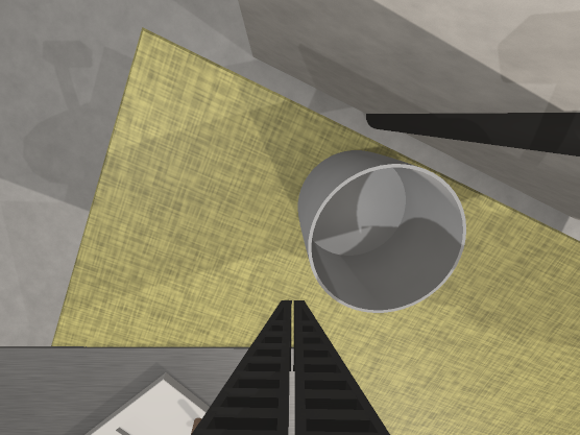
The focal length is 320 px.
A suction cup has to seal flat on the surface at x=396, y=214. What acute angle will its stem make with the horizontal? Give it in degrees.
roughly 88 deg
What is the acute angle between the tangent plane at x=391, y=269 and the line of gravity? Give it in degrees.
roughly 1 deg
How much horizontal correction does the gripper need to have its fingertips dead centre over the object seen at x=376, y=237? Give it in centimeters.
roughly 6.2 cm
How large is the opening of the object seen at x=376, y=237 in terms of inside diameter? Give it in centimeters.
roughly 9.2 cm
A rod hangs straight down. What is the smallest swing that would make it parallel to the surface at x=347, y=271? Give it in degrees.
roughly 1 deg
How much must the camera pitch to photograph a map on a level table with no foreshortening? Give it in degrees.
roughly 18 deg
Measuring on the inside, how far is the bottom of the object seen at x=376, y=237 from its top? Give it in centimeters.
roughly 8.0 cm
